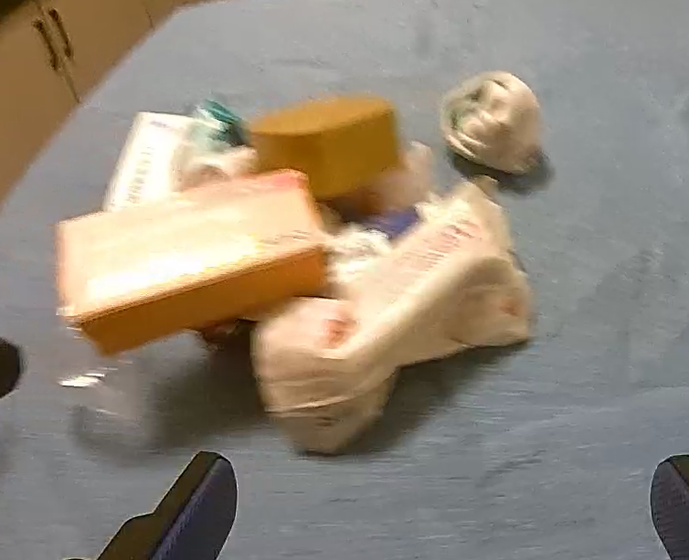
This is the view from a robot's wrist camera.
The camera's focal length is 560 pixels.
> What distance separates the wad at [493, 121] from the camera, in centimetres? A rough figure will do.
30 centimetres
> Can you tell me whether point [534, 344] or point [14, 363] is closer to the camera?
Point [14, 363]
> distance from camera to point [498, 121], in centimetres? A rough figure will do.
30 centimetres
